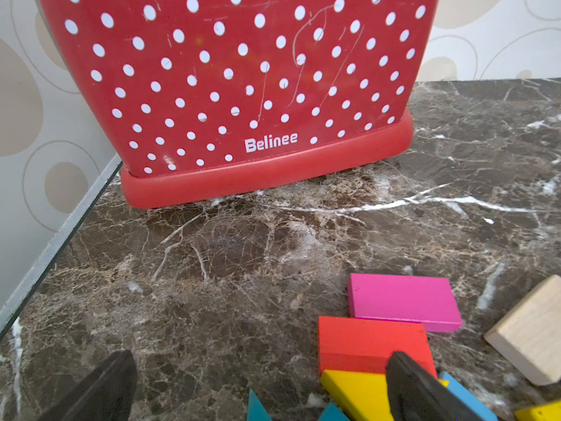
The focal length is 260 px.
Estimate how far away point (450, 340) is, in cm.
15.6
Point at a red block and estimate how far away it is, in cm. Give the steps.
Location: (358, 343)
Edge pixels: (318, 345), (429, 348)
Size in pixels = √((429 - 318)² + (348 - 345)²) = 111 px
Real size ≈ 6.0 cm
Depth = focal length · real size / size in pixels = 260 · 6.0 / 111 = 14.1 cm
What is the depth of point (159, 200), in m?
0.230
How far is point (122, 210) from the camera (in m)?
0.256
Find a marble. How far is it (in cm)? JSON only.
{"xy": [204, 285], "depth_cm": 19.7}
